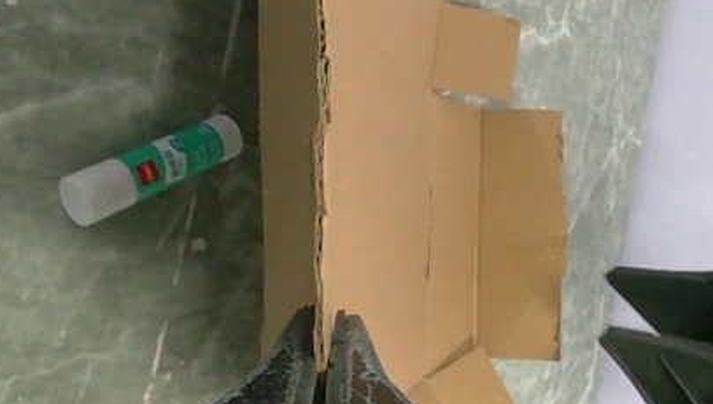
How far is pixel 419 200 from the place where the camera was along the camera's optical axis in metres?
0.444

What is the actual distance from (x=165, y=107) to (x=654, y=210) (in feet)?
2.272

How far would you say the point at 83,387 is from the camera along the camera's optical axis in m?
0.303

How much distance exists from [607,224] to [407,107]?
16.61 inches

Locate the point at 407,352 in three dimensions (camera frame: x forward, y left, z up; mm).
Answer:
(427, -29, -86)

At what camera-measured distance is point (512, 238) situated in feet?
1.676

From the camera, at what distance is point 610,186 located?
2.520 feet

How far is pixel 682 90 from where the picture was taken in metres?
0.886

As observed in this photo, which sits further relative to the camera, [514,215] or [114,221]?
[514,215]

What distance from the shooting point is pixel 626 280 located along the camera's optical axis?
535mm

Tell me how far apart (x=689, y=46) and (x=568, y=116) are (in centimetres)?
32.2

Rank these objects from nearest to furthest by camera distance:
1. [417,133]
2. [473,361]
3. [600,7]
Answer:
[417,133]
[473,361]
[600,7]

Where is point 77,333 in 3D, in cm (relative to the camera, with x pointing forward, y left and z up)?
(29.9, 11.1, -5.2)

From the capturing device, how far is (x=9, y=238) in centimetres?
27.5

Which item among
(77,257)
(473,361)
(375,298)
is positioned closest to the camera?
(77,257)

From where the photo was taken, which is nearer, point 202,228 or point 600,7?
point 202,228

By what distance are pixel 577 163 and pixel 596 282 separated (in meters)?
0.142

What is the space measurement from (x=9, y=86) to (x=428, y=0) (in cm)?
25.5

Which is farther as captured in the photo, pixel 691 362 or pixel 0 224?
pixel 691 362

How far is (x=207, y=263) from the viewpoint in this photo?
350mm

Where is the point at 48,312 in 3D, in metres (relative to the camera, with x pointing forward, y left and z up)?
(0.289, 0.118, -0.042)

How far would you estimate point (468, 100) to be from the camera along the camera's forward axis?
1.666 ft

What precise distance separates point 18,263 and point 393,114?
20.9cm
